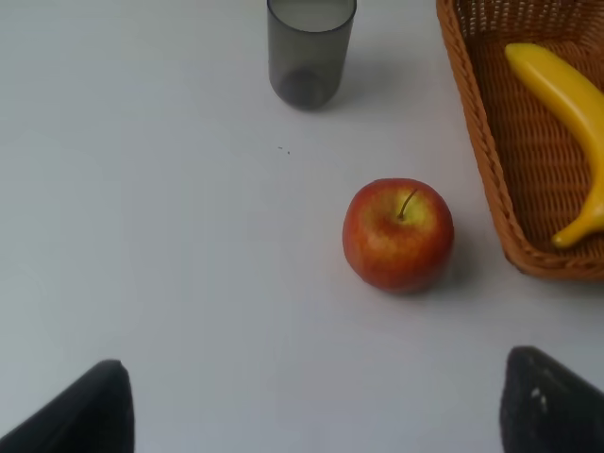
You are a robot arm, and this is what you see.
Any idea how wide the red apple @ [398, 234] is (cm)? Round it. 8 cm
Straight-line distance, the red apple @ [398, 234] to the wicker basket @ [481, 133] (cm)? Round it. 11 cm
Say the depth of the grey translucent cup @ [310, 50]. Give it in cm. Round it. 43 cm
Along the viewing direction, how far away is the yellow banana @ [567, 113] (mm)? 477 mm
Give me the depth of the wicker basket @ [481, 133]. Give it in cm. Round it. 43 cm
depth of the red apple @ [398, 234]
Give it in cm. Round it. 38 cm
